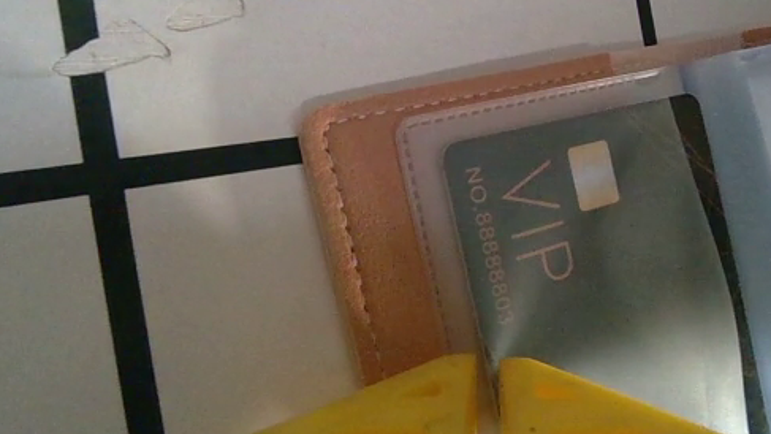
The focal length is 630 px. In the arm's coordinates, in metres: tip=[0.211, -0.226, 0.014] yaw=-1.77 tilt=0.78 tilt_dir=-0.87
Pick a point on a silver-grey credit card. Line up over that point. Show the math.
Silver-grey credit card: pixel (605, 254)
Where the gripper would land: (459, 379)
Error right in the picture ~ 0.023 m
Error up in the picture ~ 0.020 m
Picture right, in the arm's axes = (cos(yaw), sin(yaw)) = (cos(-1.77), sin(-1.77)) = (-0.198, -0.980)
Picture up, in the arm's axes = (-sin(yaw), cos(yaw)) = (0.980, -0.198)
Move = error right * picture right + error up * picture up = 0.023 * (-0.198, -0.980) + 0.020 * (0.980, -0.198) = (0.015, -0.026) m
New position = tip + move = (0.211, -0.226) + (0.015, -0.026) = (0.226, -0.252) m
Length of the move = sqrt(0.015**2 + (-0.026)**2) = 0.030 m
Lined up already (within 0.02 m)? 0.030 >= 0.02, so no
